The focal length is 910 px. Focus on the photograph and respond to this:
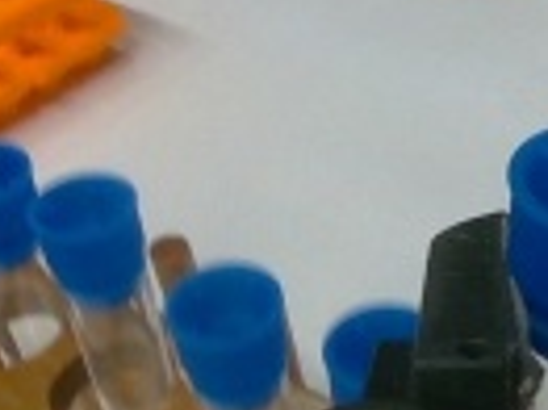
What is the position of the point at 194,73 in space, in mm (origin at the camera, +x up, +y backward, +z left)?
(57, -419, 32)

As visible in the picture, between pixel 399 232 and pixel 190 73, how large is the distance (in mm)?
144

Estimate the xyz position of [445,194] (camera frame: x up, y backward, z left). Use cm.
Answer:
(0.4, -32.8, -6.3)

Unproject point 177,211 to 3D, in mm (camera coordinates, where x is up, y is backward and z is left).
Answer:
(-3, -349, 33)

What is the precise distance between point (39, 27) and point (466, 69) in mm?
179

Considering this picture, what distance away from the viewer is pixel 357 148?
358 millimetres

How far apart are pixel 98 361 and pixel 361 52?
0.268m

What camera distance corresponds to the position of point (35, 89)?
1.356 feet

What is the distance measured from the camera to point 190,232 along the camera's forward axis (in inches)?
13.36

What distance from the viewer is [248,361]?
129 millimetres

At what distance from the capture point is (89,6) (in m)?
0.417

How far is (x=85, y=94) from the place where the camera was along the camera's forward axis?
0.419m

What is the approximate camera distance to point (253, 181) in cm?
35.3

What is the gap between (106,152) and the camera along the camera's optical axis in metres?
0.385

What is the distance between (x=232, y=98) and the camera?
39.9 cm
